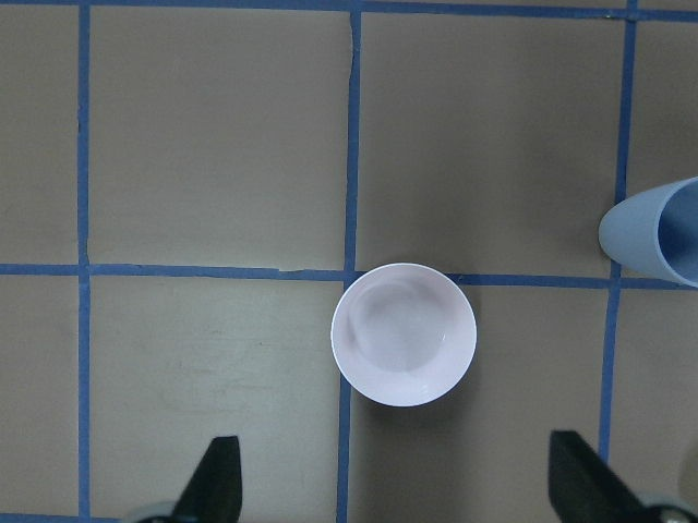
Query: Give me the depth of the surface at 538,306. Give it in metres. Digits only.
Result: 0.461
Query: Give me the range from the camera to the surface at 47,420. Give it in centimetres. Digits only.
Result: 47.1
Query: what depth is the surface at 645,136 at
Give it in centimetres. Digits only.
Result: 44.7
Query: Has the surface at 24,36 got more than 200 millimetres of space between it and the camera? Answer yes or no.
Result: yes
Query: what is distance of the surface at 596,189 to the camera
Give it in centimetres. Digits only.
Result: 45.2
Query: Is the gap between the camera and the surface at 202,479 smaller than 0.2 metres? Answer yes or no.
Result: yes
